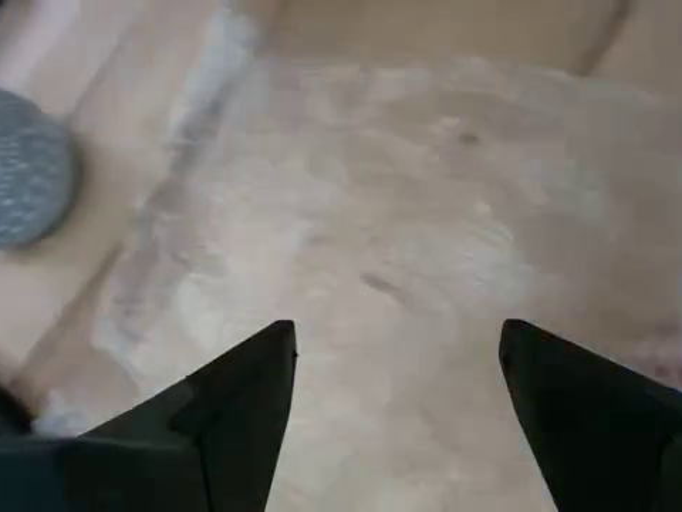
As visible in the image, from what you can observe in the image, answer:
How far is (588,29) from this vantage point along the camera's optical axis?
24.7 centimetres

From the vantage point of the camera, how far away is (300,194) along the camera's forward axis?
0.273 metres

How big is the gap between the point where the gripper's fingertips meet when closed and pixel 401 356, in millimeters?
145

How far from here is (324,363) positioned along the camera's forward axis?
257mm

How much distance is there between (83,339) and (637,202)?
13.07 inches

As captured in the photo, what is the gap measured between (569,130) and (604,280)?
83mm

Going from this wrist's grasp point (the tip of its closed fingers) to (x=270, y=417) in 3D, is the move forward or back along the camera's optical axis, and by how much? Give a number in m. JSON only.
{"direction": "back", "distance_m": 0.024}

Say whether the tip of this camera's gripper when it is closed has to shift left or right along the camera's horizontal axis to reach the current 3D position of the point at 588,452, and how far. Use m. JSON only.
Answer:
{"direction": "right", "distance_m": 0.024}

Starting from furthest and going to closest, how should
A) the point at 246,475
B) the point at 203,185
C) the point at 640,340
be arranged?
the point at 203,185, the point at 640,340, the point at 246,475

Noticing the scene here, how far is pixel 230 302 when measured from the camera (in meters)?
0.274

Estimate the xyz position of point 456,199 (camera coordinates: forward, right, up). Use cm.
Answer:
(25.2, 6.4, 3.1)

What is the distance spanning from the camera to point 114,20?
0.318 metres

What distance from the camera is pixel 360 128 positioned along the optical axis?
0.269 m

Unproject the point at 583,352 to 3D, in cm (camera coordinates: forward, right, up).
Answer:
(8.4, 4.6, -1.8)

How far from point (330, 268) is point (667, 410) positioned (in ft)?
0.685

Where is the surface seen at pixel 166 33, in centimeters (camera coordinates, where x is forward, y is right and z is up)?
(30.8, -11.4, 14.6)

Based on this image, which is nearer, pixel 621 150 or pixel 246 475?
pixel 246 475

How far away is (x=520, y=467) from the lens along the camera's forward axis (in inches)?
8.99

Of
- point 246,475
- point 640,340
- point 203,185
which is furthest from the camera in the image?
point 203,185

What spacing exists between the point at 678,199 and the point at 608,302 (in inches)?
2.52

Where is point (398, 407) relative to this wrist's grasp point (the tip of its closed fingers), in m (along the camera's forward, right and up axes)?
(0.137, 0.016, -0.061)

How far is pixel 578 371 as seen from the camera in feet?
0.245

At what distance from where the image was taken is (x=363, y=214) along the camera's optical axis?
263mm

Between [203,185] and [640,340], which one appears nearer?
[640,340]

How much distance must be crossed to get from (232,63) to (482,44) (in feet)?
0.503

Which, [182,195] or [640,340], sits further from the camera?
[182,195]

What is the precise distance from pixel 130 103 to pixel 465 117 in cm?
21.6
